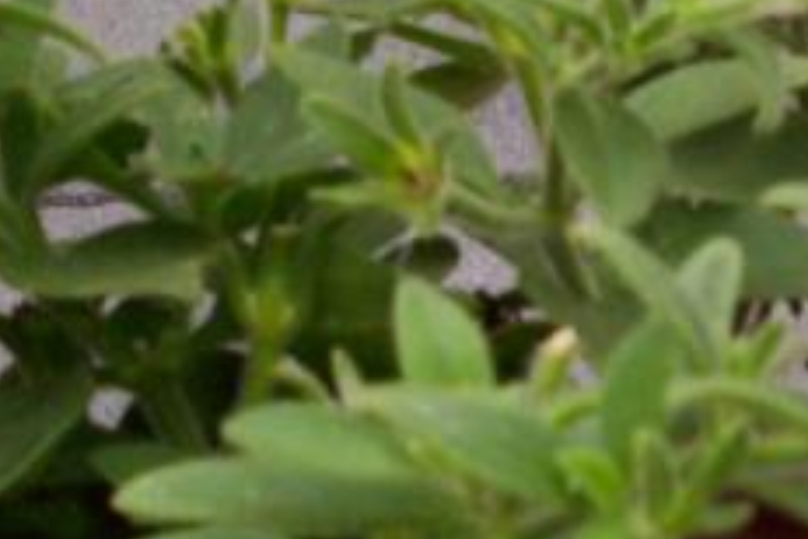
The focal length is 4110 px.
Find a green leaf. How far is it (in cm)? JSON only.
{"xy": [281, 498], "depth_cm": 51.0}
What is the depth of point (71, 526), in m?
0.62
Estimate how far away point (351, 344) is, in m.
0.59
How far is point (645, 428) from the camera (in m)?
0.48
